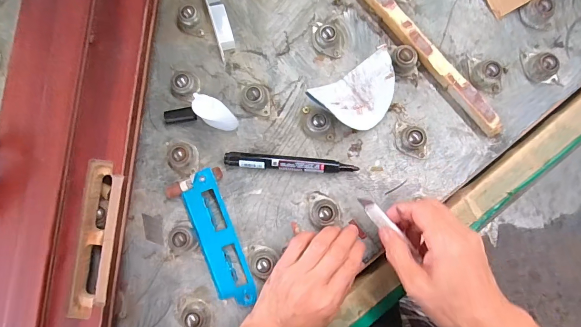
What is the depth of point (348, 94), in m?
0.318
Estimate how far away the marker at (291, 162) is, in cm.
34.7
